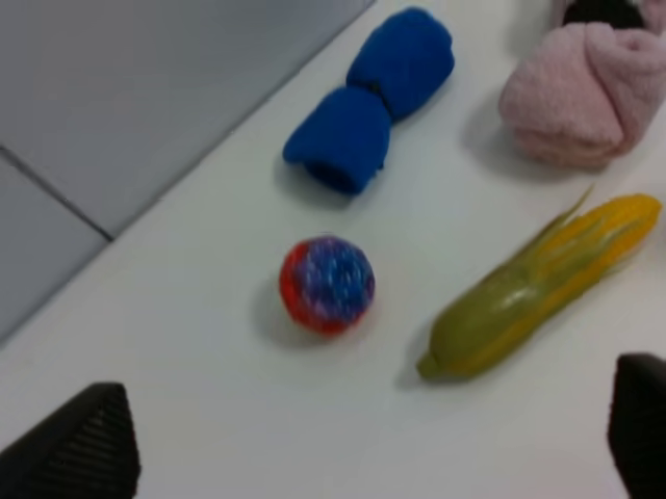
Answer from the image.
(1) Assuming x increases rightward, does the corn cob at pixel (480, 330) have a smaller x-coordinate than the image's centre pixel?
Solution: no
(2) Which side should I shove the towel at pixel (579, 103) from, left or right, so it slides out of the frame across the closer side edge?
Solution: left
